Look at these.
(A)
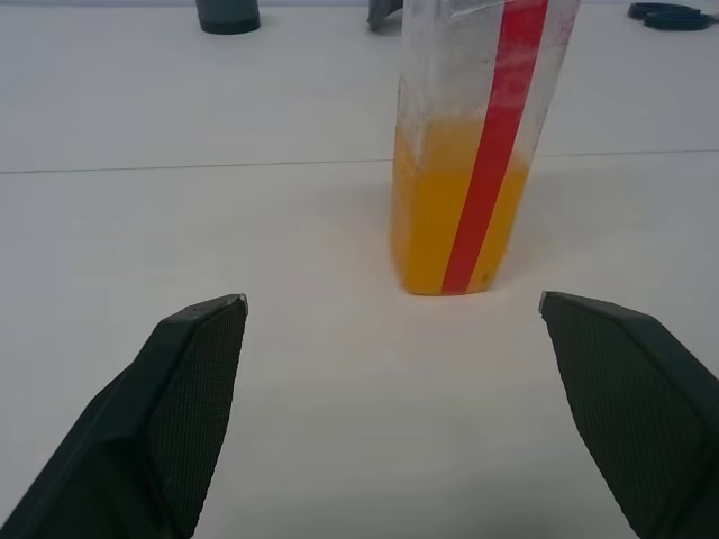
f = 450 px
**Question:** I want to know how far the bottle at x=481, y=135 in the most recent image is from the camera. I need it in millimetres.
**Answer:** 146

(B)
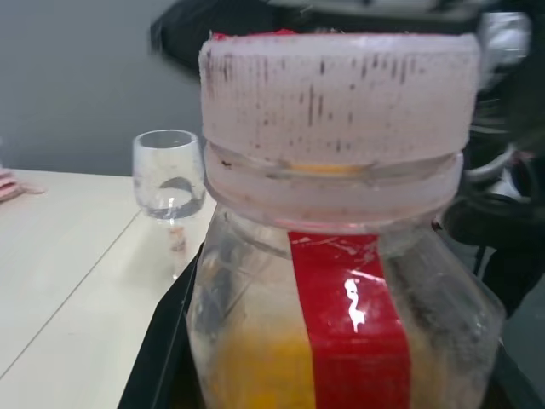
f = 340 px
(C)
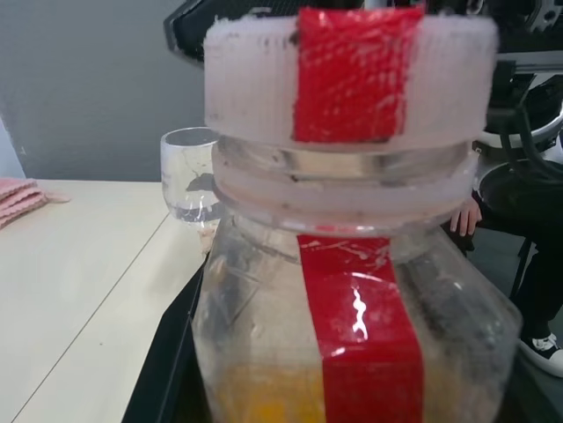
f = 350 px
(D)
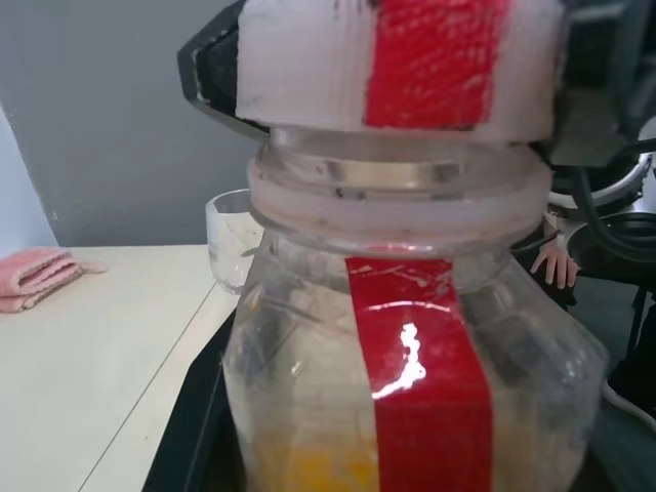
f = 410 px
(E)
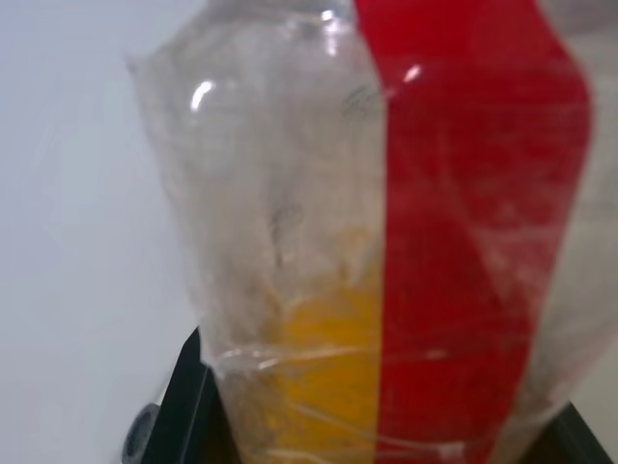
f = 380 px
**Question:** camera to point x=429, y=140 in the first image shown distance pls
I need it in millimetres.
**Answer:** 147

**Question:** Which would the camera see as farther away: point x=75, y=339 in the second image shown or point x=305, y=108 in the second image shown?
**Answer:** point x=75, y=339 in the second image shown

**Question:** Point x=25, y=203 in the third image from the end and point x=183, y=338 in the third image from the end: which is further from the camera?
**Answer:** point x=25, y=203 in the third image from the end

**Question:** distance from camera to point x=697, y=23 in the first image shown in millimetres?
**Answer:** 481

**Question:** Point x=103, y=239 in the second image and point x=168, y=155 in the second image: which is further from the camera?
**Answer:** point x=103, y=239 in the second image

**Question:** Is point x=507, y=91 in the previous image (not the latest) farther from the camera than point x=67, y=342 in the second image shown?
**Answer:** No

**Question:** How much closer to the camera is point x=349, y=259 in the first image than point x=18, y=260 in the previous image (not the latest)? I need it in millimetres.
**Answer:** 320

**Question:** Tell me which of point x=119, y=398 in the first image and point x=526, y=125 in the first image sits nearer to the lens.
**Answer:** point x=119, y=398 in the first image

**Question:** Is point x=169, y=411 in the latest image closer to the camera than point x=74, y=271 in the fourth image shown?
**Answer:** Yes

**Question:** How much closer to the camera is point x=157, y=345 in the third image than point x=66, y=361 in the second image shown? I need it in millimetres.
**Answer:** 224

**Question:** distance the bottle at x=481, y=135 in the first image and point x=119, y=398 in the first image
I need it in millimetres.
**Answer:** 128

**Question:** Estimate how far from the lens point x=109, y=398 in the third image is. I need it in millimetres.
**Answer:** 267

